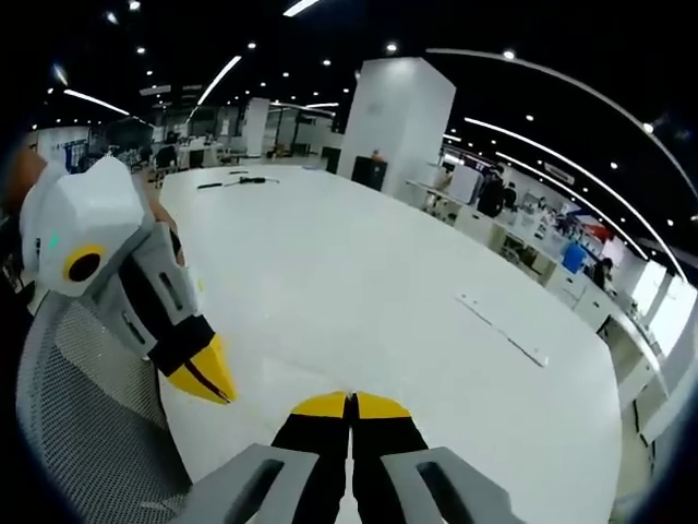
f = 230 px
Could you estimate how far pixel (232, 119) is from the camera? ~419 centimetres.
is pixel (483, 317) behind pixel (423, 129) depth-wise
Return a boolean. False
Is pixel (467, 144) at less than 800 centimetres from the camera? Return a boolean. True
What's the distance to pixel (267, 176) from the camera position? ~116 centimetres.
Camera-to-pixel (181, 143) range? ~325 centimetres.
